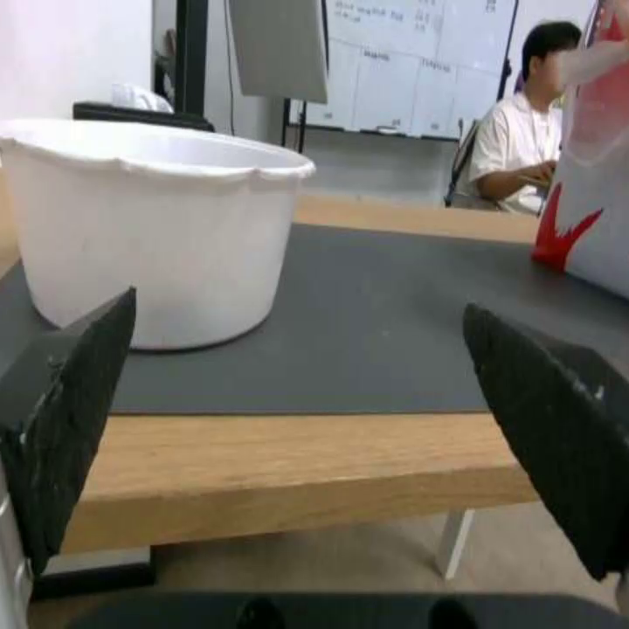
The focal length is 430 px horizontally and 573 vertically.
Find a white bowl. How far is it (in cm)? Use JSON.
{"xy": [176, 215], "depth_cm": 24.9}
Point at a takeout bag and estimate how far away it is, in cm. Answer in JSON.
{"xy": [613, 217], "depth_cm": 48.4}
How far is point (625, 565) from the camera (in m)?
0.08
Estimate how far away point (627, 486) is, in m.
0.07
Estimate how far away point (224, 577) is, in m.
1.11
